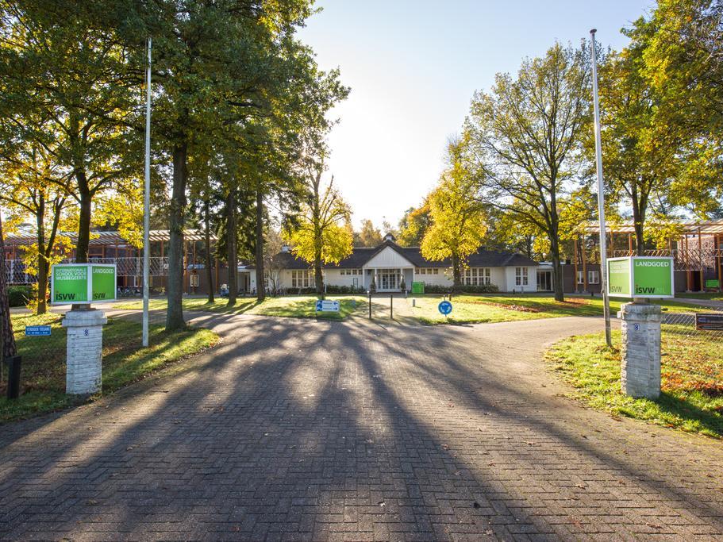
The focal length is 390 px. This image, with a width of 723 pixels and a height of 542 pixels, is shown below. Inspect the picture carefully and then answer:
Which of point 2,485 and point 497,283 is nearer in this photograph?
point 2,485

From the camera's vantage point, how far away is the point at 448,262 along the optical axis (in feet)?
149

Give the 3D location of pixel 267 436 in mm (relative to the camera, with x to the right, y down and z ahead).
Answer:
(-1183, 2084, 4857)

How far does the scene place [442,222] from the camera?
3584 cm

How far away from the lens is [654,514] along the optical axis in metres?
3.26

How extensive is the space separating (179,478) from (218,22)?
36.4 ft

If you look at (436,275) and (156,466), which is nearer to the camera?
(156,466)

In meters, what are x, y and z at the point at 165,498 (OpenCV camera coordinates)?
(-1.75, 2.03, 3.42)

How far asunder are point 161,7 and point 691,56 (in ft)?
47.9

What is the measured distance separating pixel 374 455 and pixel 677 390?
5.51m

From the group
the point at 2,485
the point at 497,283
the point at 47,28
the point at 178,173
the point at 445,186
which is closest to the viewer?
the point at 2,485

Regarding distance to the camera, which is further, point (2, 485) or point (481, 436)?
point (481, 436)

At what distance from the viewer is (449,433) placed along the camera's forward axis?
16.4 feet

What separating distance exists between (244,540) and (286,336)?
1025cm

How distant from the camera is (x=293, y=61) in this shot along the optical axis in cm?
1184

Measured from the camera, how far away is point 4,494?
348 cm

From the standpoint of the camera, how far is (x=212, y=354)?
10018 mm

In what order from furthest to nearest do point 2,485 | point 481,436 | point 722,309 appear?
point 722,309
point 481,436
point 2,485

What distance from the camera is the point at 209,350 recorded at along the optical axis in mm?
10553

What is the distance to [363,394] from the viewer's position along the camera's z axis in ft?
22.0

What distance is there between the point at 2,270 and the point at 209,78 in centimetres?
678

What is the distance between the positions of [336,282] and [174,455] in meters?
41.1

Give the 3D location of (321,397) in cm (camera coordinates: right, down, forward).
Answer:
(-67, 212, 649)
